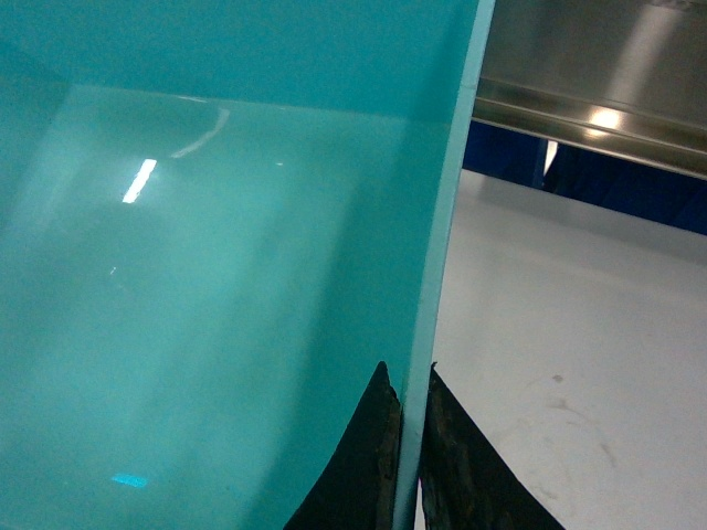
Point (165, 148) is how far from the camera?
8.8 inches
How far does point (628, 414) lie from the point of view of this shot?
11.5 inches
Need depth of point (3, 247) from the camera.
8.8 inches
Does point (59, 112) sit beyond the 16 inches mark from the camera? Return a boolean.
false
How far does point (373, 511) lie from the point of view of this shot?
2.5 inches
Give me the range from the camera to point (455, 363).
12.1 inches
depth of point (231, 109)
8.8 inches
